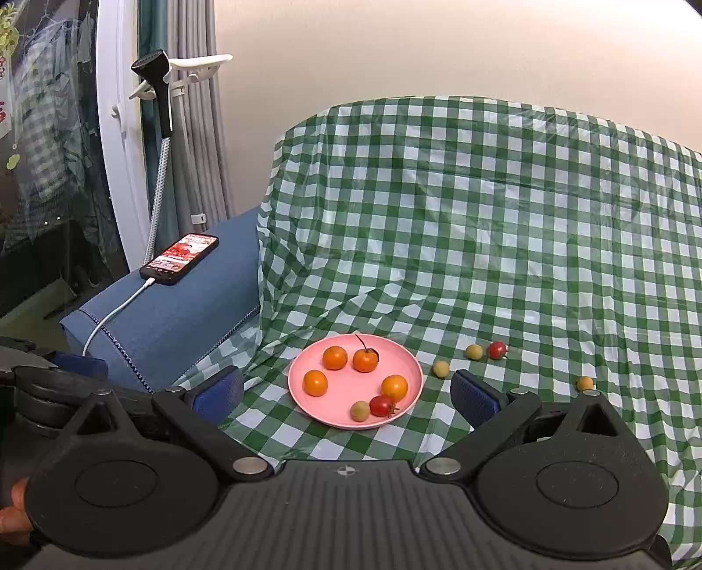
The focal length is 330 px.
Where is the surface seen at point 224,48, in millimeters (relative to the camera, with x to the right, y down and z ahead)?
(-452, -898, 891)

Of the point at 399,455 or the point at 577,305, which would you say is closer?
the point at 399,455

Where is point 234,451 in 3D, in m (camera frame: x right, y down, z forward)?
(-0.024, 0.034, 0.061)

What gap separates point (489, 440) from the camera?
6.4cm

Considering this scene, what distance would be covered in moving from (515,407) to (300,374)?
0.43 metres

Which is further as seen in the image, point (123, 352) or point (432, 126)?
point (432, 126)

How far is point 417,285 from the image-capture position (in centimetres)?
71.5

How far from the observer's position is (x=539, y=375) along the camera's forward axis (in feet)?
1.52

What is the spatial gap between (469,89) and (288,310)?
0.72 meters

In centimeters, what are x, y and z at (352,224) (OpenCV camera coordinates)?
(0.9, -16.2, 75.6)

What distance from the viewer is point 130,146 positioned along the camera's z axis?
88.6 cm

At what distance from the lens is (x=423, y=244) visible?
2.359ft

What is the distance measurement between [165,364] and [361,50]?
3.043 ft

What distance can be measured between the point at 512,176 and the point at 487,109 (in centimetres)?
17.0

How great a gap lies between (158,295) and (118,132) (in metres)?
0.89

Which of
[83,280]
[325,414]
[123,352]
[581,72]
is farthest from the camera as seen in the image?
[83,280]

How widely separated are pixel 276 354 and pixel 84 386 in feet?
1.46

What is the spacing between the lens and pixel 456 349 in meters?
0.54

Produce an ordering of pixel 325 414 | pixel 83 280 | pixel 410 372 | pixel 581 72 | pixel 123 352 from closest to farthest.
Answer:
pixel 123 352 → pixel 325 414 → pixel 410 372 → pixel 581 72 → pixel 83 280

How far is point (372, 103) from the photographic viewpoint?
0.72m

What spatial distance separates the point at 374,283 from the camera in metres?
0.72

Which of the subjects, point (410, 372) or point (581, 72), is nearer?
point (410, 372)

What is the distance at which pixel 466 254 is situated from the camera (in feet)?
2.25
